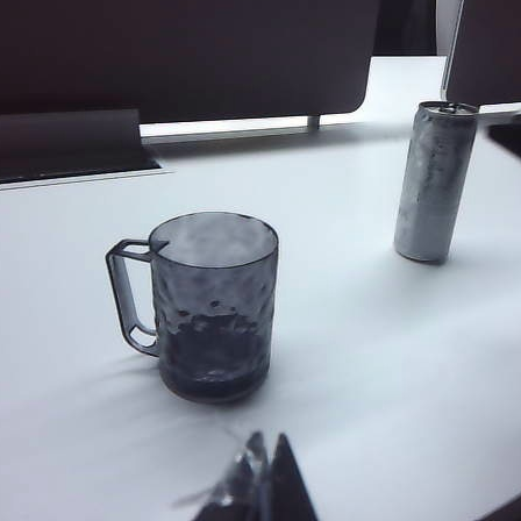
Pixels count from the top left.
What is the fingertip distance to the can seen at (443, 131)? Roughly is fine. around 40 centimeters
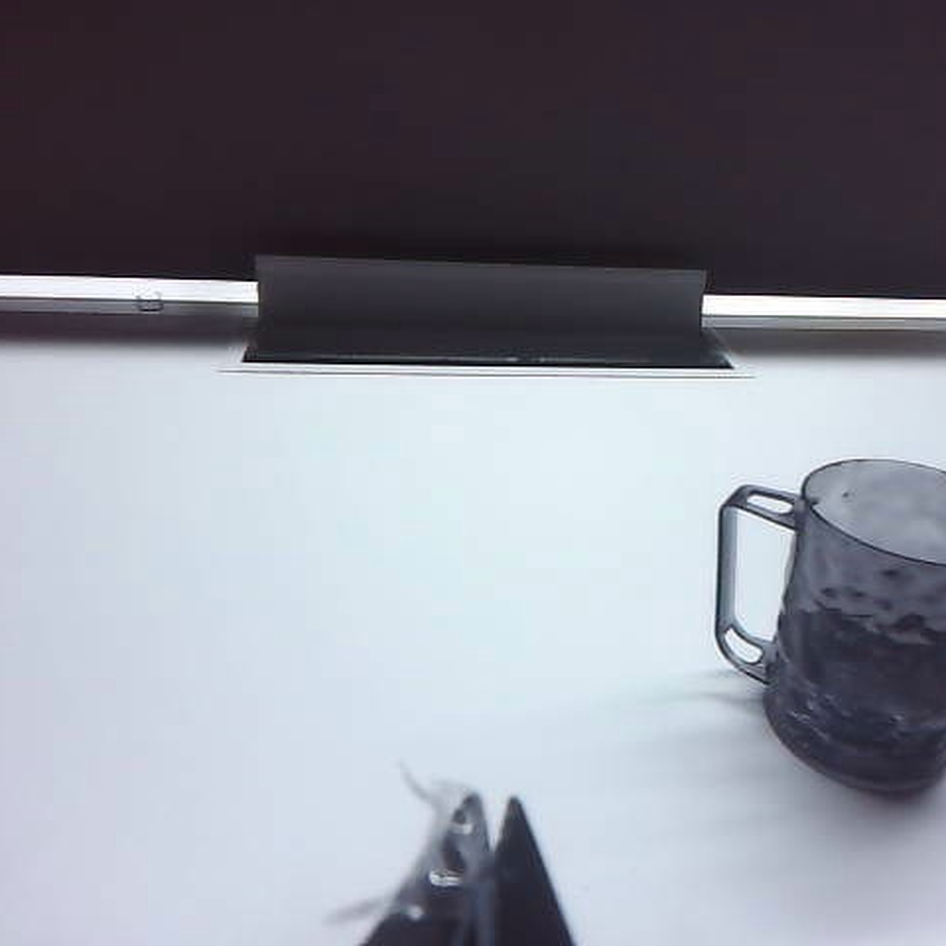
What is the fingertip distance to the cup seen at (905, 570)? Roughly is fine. around 22 centimeters
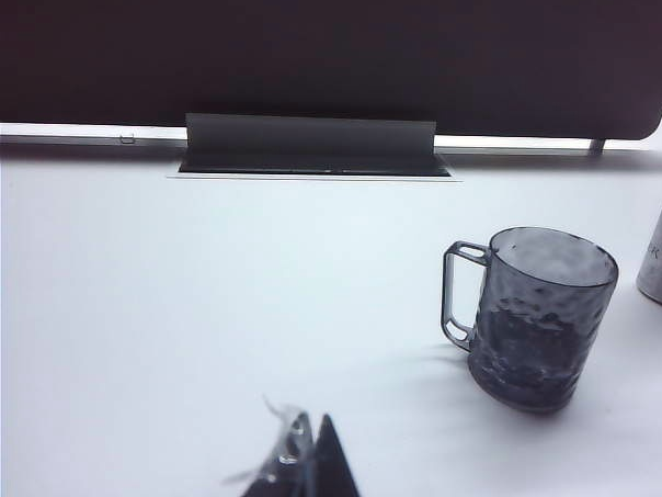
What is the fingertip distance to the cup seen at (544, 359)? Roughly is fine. around 24 centimeters
